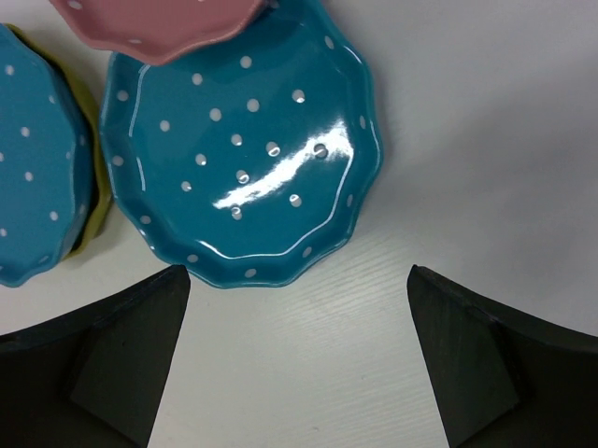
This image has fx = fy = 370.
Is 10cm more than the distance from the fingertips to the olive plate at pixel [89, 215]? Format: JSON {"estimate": false}
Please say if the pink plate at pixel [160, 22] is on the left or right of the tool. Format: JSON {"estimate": "left"}
